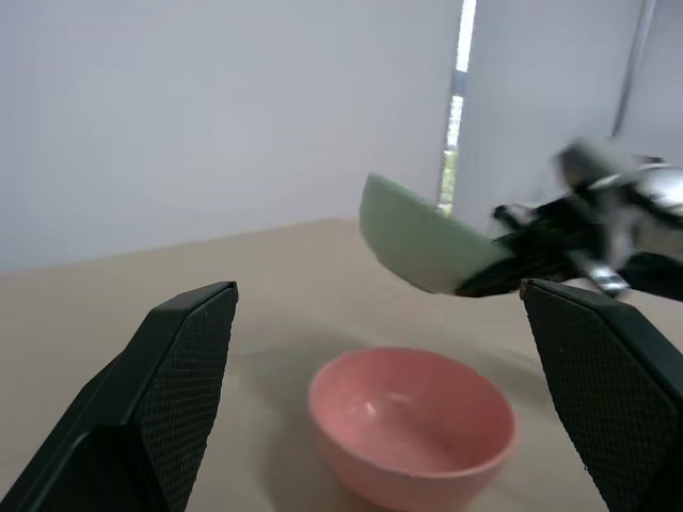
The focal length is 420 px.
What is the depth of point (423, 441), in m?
0.300
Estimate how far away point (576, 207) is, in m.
0.263
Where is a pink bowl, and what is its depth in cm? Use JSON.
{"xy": [416, 431], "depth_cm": 30.9}
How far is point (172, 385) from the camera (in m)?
0.066
